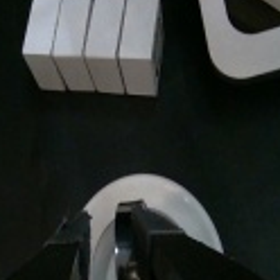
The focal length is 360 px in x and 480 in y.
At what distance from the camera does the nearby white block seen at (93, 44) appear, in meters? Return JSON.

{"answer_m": 0.241}

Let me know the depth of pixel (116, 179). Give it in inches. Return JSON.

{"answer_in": 9.9}

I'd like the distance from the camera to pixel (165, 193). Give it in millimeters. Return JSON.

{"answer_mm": 234}

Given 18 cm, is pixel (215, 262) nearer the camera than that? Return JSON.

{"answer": true}

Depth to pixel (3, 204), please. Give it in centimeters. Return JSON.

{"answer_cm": 25.9}

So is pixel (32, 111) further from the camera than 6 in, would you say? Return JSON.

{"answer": true}

